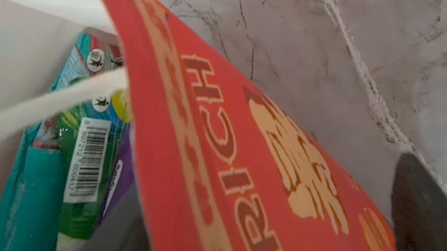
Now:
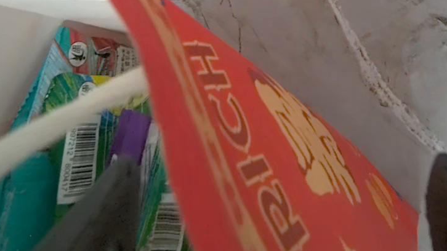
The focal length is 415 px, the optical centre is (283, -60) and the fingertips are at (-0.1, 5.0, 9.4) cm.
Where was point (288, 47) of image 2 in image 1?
[299, 73]
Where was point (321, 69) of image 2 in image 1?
[330, 98]
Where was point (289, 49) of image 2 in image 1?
[300, 75]
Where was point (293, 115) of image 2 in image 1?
[286, 138]
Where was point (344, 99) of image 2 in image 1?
[350, 131]
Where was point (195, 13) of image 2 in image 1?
[211, 31]
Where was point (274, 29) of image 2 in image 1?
[287, 54]
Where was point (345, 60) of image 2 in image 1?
[354, 92]
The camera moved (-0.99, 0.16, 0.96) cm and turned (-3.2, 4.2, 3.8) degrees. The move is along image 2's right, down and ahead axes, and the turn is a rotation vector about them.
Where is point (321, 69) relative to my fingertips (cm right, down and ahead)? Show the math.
Same point in image 1: (330, 98)
Lens distortion: small, but non-square pixels can throw off triangulation
Depth by eye ≈ 30.8 cm
Right of the camera ≈ 2.8 cm
Down from the camera ≈ 9.0 cm
Offset = (right, down, depth) - fingertips = (2.8, 9.0, 30.8) - (-0.1, 5.0, 9.4) = (2.9, 4.0, 21.4) cm
Between the fingers? no
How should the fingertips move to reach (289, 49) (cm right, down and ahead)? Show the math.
Same point in image 1: (300, 75)
Lens distortion: small, but non-square pixels can throw off triangulation
Depth by eye ≈ 31.9 cm
Right of the camera ≈ 0.4 cm
Down from the camera ≈ 7.9 cm
Offset = (right, down, depth) - fingertips = (0.4, 7.9, 31.9) - (-0.1, 5.0, 9.4) = (0.5, 2.9, 22.5) cm
Between the fingers? no
